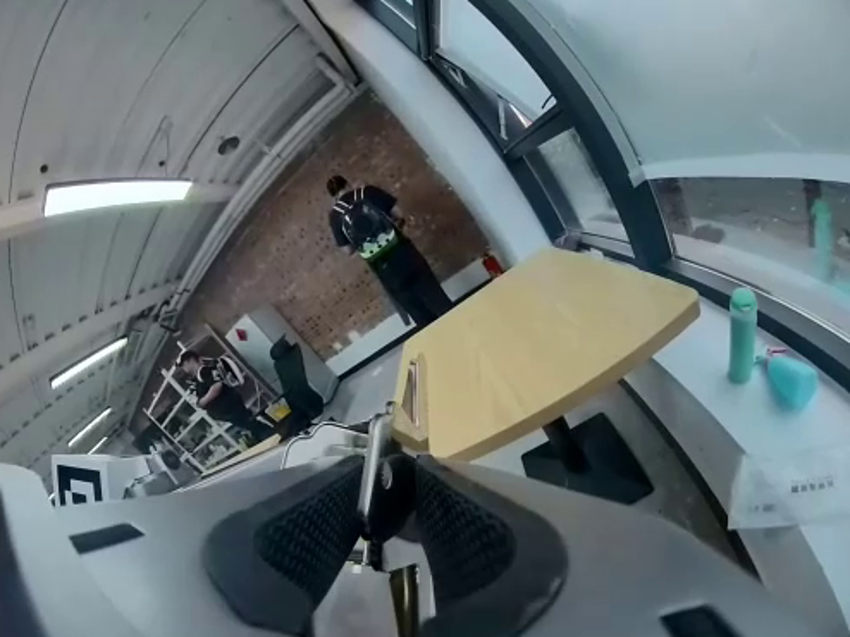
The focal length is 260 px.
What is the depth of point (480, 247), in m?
2.756
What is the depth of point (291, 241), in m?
3.036
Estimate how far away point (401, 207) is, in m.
2.731
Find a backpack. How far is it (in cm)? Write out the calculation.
Location: (372, 233)
Endpoints: (351, 202), (385, 252)
Apparent size = √((385 − 351)² + (252 − 202)²) = 60 px
Physical size ≈ 44.8 cm
Depth = focal length × physical size / apparent size = 260 × 44.8 / 60 = 194.1 cm
